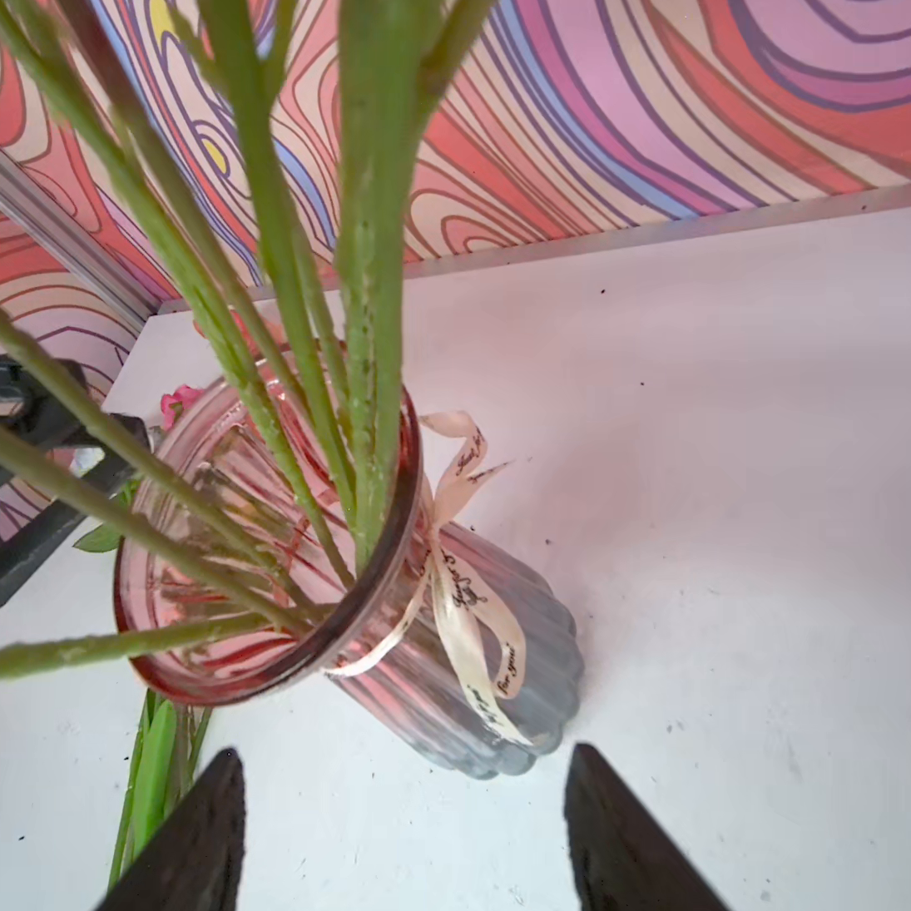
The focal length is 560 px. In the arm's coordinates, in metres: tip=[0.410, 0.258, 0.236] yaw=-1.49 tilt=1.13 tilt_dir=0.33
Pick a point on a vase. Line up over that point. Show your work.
Vase: pixel (407, 690)
Going straight down, the gripper lands at: (606, 834)
Gap right in the image ≈ -0.036 m
Gap up in the image ≈ 0.035 m
Image right, in the arm's axes = (cos(yaw), sin(yaw)) = (cos(-1.49), sin(-1.49)) = (0.081, -0.997)
Image up, in the arm's axes = (-sin(yaw), cos(yaw)) = (0.997, 0.081)
Move = gap right × image right + gap up × image up = -0.036 × (0.081, -0.997) + 0.035 × (0.997, 0.081) = (0.032, 0.039) m
Goal = tip + move = (0.410, 0.258) + (0.032, 0.039) = (0.442, 0.297) m
Length of the move = √(0.032² + 0.039²) = 0.050 m
Already lined up (within 0.02 m)? 0.050 ≥ 0.02, so no
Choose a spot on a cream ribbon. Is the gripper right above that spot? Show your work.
Cream ribbon: pixel (467, 602)
Going straight down, the gripper lands at: (606, 834)
Gap right in the image ≈ -0.006 m
Gap up in the image ≈ 0.052 m
Image right, in the arm's axes = (cos(yaw), sin(yaw)) = (cos(-1.49), sin(-1.49)) = (0.081, -0.997)
Image up, in the arm's axes = (-sin(yaw), cos(yaw)) = (0.997, 0.081)
Move = gap right × image right + gap up × image up = -0.006 × (0.081, -0.997) + 0.052 × (0.997, 0.081) = (0.051, 0.010) m
Goal = tip + move = (0.410, 0.258) + (0.051, 0.010) = (0.461, 0.268) m
Length of the move = √(0.051² + 0.010²) = 0.052 m
Lined up (within 0.02 m)? 0.052 ≥ 0.02, so no
